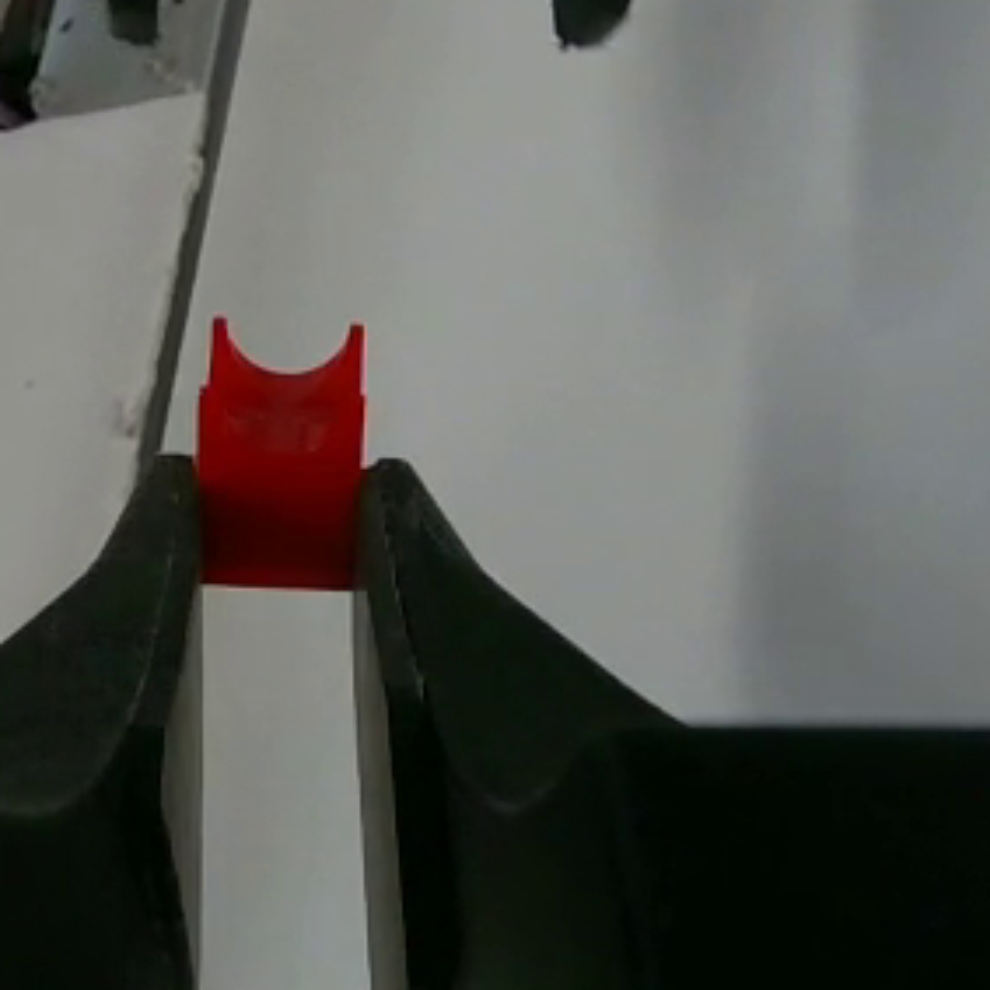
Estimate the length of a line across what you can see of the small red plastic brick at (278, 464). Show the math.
Physical span: about 2.1 cm
Edges: (273, 584), (283, 374)
Span in pixels = sqrt((283 - 273)^2 + (584 - 374)^2) = 210 px
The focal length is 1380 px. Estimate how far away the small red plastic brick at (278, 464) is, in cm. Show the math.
Distance = focal length * physical span / span in pixels = 1380 * 2.1 / 210 = 13.8 cm
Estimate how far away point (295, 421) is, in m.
0.14
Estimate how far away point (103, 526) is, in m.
0.46
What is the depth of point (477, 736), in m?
0.08
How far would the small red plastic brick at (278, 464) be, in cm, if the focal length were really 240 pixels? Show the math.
Distance = focal length * physical span / span in pixels = 240 * 2.1 / 210 = 2.4 cm
